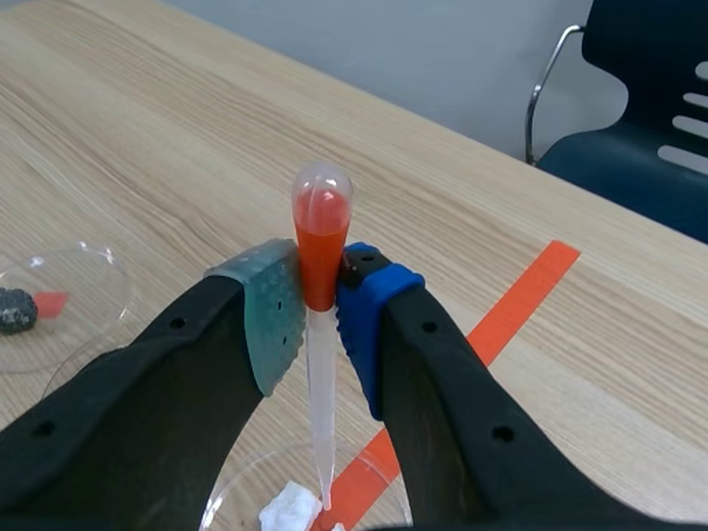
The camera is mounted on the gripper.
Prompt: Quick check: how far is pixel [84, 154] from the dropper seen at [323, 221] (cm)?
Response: 39.6 cm

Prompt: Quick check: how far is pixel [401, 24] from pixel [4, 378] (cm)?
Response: 83.2 cm

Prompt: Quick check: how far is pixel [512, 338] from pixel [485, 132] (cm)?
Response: 80.7 cm

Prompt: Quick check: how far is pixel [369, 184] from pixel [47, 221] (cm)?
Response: 22.5 cm

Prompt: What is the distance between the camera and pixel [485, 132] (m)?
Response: 1.033 m

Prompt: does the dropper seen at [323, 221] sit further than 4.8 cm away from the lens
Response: Yes

